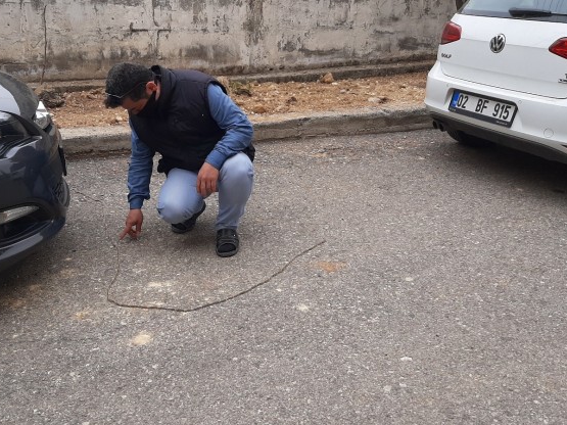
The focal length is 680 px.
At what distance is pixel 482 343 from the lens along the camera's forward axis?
9.61ft

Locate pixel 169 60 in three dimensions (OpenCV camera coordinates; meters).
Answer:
(-1.11, -1.48, 6.59)

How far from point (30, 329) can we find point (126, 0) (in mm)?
4107

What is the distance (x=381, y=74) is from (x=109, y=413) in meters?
5.85

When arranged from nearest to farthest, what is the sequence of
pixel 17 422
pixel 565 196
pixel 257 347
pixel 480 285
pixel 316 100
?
pixel 17 422 → pixel 257 347 → pixel 480 285 → pixel 565 196 → pixel 316 100

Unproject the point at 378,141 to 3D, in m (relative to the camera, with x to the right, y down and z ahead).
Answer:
(0.80, -0.60, 5.78)

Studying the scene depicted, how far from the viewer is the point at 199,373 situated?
105 inches

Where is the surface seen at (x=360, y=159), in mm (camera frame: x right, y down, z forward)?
(589, -405, 5295)

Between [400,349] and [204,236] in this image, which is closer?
[400,349]

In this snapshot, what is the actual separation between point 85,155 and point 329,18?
322 cm

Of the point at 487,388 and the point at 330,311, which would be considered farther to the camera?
the point at 330,311

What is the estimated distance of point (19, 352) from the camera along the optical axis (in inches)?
109

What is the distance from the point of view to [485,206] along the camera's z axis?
4.44m

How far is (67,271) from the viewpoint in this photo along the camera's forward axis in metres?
3.45

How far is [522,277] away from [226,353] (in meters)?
1.63

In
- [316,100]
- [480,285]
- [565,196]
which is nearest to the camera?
[480,285]

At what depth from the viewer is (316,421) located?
2.42m

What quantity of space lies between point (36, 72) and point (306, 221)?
11.3ft

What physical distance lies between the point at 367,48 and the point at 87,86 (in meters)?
3.05

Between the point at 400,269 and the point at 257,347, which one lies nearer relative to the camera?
the point at 257,347

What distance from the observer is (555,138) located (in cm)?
427

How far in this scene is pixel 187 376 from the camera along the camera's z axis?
265cm

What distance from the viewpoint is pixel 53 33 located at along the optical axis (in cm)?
610
